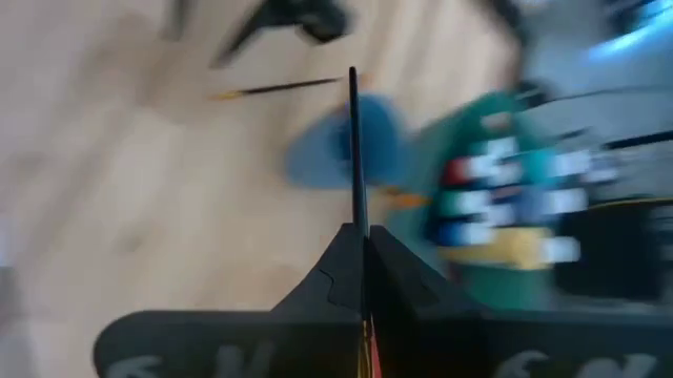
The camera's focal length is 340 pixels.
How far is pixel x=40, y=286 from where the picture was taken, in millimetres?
About 258 millimetres.
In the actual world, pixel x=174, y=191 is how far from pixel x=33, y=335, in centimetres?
14.6 centimetres or so.
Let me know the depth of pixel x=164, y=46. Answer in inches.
Roughly 12.7 inches from the viewpoint.
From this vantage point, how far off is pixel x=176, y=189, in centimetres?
Somewhere near 31.6 centimetres.
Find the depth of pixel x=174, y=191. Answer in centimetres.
Pixel x=174, y=191 sits about 31.5 centimetres away.
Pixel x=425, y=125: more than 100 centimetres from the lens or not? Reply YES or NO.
NO
